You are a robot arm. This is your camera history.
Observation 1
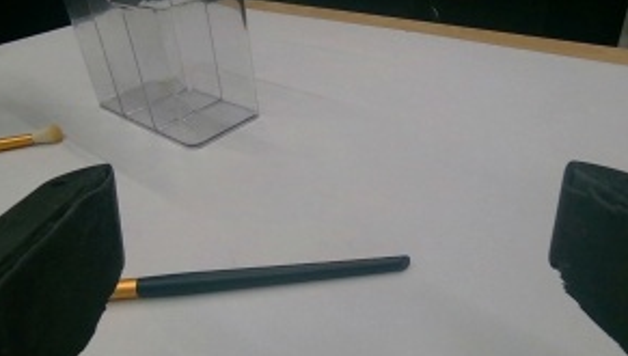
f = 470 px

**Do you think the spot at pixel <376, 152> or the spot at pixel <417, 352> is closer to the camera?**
The spot at pixel <417, 352> is closer to the camera.

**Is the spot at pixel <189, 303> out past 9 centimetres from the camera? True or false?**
True

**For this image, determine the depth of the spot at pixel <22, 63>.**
The spot at pixel <22, 63> sits about 45.1 centimetres away.

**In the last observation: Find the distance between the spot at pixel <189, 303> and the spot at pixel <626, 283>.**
I get 15.0 centimetres.

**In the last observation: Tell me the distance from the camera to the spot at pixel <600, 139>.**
Close to 27.1 centimetres.

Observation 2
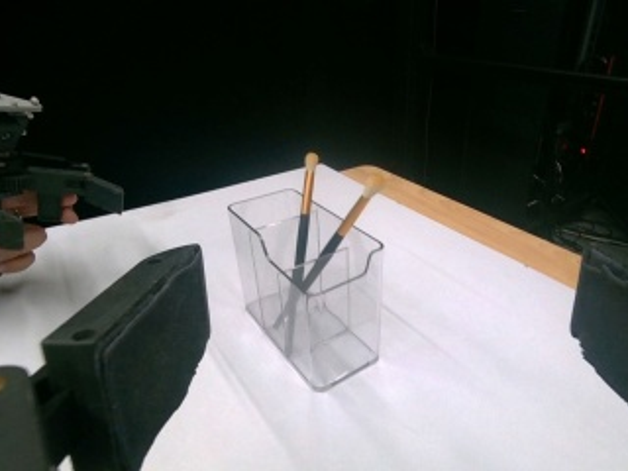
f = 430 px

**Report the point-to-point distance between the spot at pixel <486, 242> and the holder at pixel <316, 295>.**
approx 30.8 centimetres

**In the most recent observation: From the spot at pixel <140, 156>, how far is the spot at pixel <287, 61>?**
It's about 48.1 centimetres.

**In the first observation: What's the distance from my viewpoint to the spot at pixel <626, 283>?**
7.7 centimetres.

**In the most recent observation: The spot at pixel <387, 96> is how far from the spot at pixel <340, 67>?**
22.7 centimetres

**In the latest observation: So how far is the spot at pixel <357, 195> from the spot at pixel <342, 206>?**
About 4.5 centimetres apart.

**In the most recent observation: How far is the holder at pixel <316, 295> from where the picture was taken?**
The camera is 26.7 centimetres from the holder at pixel <316, 295>.

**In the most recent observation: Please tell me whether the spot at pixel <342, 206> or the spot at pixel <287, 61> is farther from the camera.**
It would be the spot at pixel <287, 61>.

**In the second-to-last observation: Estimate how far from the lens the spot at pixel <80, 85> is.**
Approximately 39.4 centimetres.

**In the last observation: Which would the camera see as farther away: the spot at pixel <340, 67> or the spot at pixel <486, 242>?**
The spot at pixel <340, 67> is further away.

